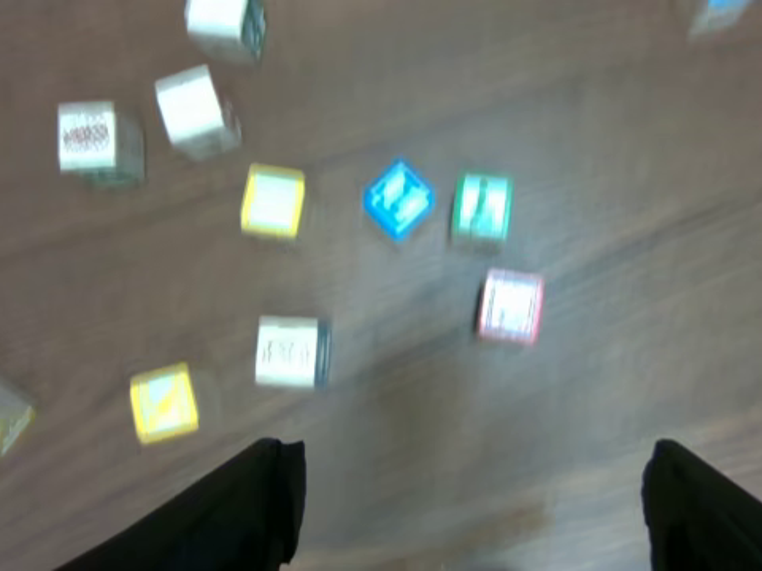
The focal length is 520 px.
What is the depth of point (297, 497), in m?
0.10
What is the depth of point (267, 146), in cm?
30.5
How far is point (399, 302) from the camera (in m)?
0.30
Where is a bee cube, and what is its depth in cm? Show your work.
Position in the image: (99, 129)
Edge pixels: (101, 102), (101, 186)
Apparent size = 186 - 102 = 84 px
Actual size ≈ 4.6 cm
Depth = focal length · actual size / apparent size = 520 · 4.6 / 84 = 28.5 cm
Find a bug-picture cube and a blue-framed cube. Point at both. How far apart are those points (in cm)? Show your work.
Bug-picture cube: at (511, 291), depth ≈ 26.8 cm
Blue-framed cube: at (399, 203), depth ≈ 27.6 cm
Offset in the image plane ≈ 7.5 cm
Depth offset = 27.6 - 26.8 = 0.8 cm
Total distance = √(offset in the image plane² + depth offset²) = √(7.5² + 0.8²) = 7.5 cm
